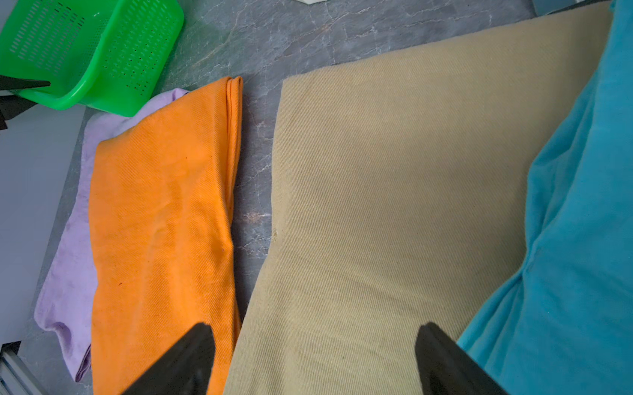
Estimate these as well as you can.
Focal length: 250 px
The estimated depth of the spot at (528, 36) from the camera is 0.173 m.
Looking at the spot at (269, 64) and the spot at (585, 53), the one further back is the spot at (269, 64).
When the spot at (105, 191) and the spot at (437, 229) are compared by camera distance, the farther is the spot at (105, 191).
